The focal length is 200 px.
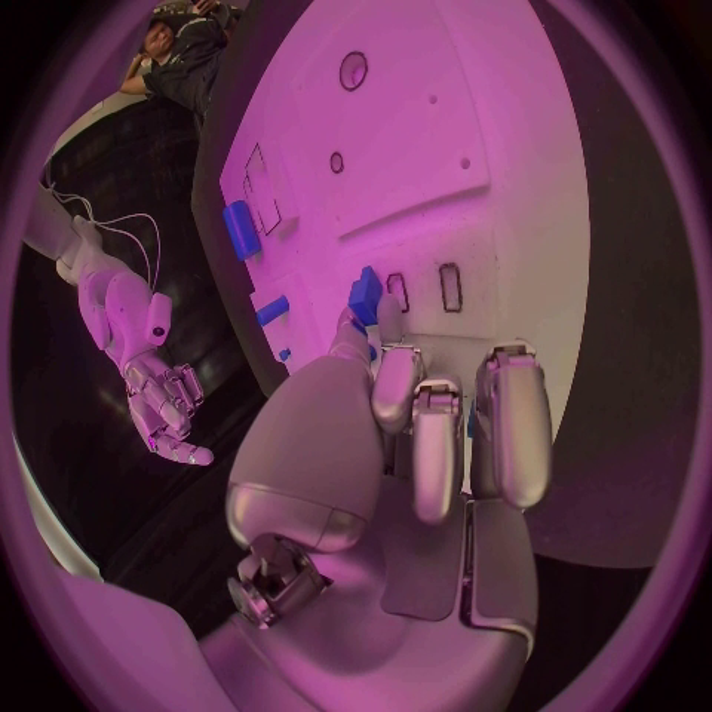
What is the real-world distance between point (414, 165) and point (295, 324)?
0.606 ft

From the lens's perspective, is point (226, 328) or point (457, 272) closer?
point (457, 272)

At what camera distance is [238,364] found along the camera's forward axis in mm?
1089

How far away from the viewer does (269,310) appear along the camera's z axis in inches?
8.01

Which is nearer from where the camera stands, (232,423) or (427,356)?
(427,356)

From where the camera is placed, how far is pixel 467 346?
123 mm

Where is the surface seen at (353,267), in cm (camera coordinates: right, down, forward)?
(-0.4, -5.5, 14.9)

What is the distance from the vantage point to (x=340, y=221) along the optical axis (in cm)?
13.4

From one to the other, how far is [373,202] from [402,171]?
0.085 feet

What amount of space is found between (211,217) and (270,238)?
0.886 feet

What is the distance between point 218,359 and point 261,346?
0.828 metres

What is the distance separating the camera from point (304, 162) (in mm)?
131

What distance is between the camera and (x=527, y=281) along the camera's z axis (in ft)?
0.268

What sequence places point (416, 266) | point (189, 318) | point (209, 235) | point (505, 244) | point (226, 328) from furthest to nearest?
point (226, 328) > point (189, 318) > point (209, 235) > point (416, 266) > point (505, 244)

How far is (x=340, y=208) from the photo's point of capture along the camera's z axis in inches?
5.05

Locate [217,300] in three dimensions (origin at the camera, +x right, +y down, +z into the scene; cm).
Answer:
(-76.8, -24.5, 91.0)

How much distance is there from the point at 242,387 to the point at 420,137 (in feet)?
4.427

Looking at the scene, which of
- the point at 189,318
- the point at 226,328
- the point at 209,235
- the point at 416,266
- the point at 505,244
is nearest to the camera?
the point at 505,244

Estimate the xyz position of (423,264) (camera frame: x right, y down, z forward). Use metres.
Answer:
(0.038, -0.044, 0.111)

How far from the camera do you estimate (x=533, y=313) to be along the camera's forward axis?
0.086m

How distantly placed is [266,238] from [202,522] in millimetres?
964

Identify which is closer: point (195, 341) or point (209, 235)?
point (209, 235)

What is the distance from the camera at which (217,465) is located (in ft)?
2.824
